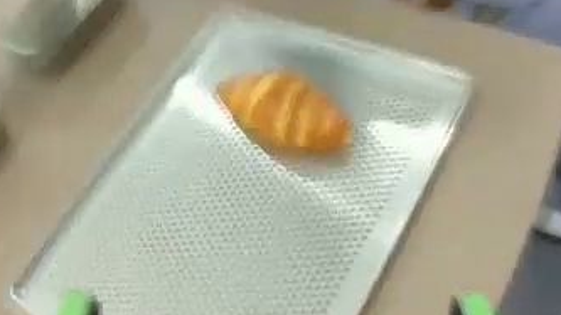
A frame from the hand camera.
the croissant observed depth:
56.3 centimetres.
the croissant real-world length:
10.7 centimetres.
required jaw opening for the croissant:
7.2 centimetres.
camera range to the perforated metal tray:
53.4 centimetres.
